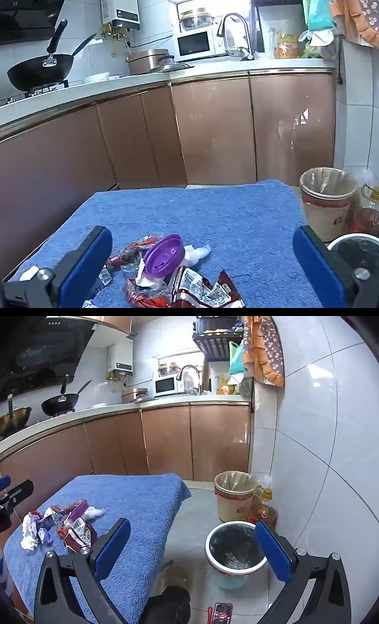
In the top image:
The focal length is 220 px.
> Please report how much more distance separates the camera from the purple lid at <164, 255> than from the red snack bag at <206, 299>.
around 3.1 in
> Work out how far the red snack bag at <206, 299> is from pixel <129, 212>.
around 13.1 in
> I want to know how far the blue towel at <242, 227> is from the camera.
around 16.2 in
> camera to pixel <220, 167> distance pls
around 52.1 in
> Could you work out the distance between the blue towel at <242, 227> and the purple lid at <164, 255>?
around 6.5 in
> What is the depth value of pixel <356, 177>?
around 32.5 in
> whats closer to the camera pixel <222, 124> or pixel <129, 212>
pixel <129, 212>
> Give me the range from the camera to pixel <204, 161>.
around 53.0 in
